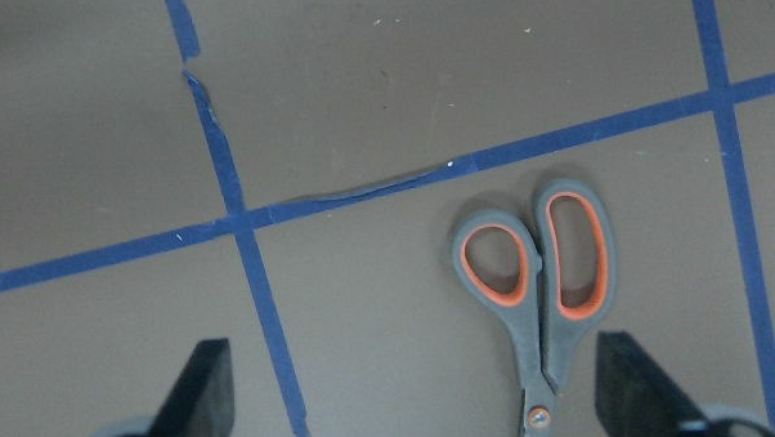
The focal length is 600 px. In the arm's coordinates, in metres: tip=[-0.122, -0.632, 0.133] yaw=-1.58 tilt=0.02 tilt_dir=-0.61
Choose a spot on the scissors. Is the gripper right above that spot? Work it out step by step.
Scissors: pixel (545, 326)
Going straight down, the gripper lands at: (389, 227)
Gap right in the image ≈ 0.074 m
Gap up in the image ≈ -0.049 m
Image right, in the arm's axes = (cos(yaw), sin(yaw)) = (cos(-1.58), sin(-1.58)) = (-0.009, -1.000)
Image up, in the arm's axes = (-sin(yaw), cos(yaw)) = (1.000, -0.009)
Move = gap right * image right + gap up * image up = 0.074 * (-0.009, -1.000) + (-0.049) * (1.000, -0.009) = (-0.050, -0.074) m
Target = tip + move = (-0.122, -0.632) + (-0.050, -0.074) = (-0.172, -0.706) m
Distance to move = sqrt((-0.050)^2 + (-0.074)^2) = 0.089 m
Lined up (within 0.02 m)? 0.089 >= 0.02, so no
